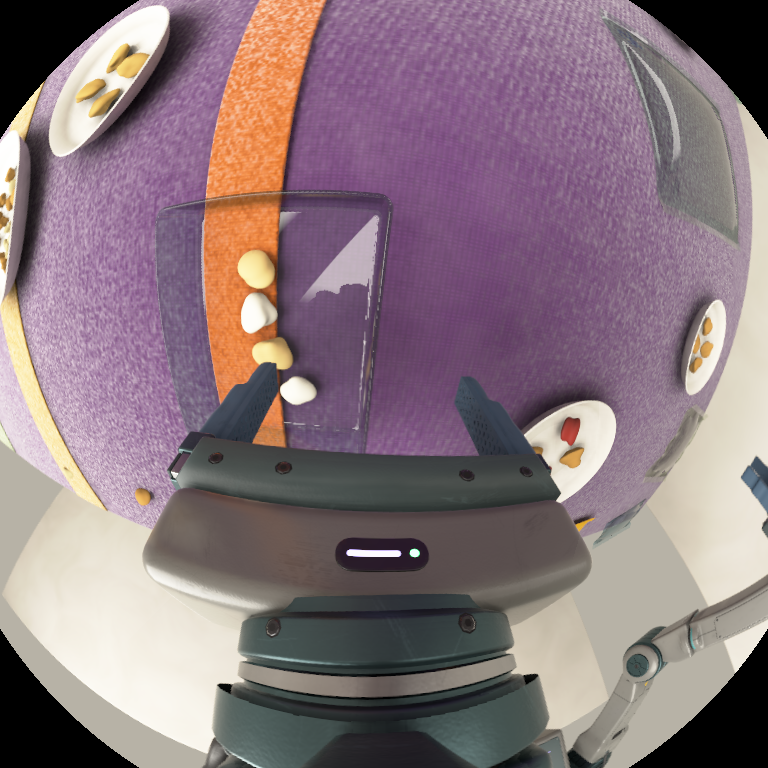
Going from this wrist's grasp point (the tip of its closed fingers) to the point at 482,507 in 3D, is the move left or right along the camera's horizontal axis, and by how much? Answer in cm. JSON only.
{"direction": "right", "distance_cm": 3.5}

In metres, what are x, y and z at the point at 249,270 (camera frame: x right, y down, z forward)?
(-0.087, -0.073, 0.152)

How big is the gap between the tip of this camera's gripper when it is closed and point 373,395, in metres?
0.059

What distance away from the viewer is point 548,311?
0.635ft

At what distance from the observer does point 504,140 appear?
128 mm

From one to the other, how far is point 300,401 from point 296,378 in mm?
21

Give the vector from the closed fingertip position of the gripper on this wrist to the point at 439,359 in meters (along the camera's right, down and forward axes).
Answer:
(0.052, -0.019, 0.046)

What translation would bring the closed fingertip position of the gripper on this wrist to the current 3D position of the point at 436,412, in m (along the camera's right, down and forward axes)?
(0.054, 0.025, 0.070)

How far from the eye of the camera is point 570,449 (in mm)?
265

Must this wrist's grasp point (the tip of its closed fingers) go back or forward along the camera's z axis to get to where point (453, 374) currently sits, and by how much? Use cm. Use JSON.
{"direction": "forward", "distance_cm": 5.3}

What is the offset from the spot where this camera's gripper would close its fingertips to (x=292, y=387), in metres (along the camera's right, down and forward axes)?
(-0.059, 0.003, 0.032)

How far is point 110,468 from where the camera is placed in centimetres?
26.1

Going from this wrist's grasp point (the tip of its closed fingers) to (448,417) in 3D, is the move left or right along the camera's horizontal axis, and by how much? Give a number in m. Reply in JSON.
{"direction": "right", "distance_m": 0.066}

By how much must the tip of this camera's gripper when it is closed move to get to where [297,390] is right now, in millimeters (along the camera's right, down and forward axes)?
(-55, 5, 34)

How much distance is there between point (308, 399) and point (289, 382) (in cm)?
2.1

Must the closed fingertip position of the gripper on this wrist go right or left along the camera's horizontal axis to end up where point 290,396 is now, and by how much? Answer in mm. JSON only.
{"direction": "left", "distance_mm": 62}

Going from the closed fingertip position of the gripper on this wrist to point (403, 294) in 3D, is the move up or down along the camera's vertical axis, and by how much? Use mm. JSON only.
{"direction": "up", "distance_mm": 62}

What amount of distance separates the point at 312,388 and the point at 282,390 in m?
0.023

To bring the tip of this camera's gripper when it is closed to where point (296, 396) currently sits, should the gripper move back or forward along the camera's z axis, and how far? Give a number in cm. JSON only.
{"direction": "forward", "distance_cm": 3.7}

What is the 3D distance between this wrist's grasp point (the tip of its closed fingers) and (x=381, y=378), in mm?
52
